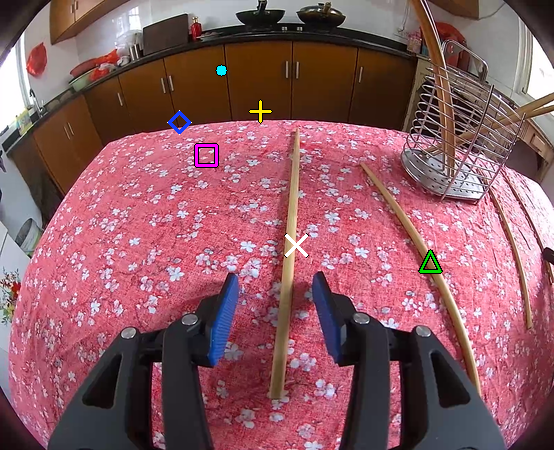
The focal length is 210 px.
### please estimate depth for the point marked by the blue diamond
119.2 cm

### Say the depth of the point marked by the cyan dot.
94.9 cm

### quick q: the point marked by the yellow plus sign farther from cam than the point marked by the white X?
yes

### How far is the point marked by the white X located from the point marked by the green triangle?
10.4 cm

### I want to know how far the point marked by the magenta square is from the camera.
21.6 cm

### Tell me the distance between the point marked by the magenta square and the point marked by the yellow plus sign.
114.6 cm

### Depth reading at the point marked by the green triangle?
12.7 cm

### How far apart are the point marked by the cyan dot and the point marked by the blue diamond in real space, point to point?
45.4 cm

